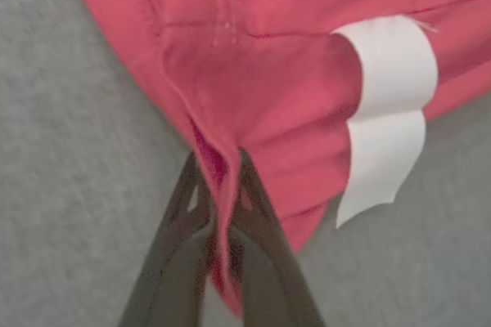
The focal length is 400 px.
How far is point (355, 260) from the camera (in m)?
0.13
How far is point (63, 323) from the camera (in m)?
0.10
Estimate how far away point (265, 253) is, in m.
0.07
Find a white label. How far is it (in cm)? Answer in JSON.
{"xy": [385, 98], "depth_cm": 11.2}
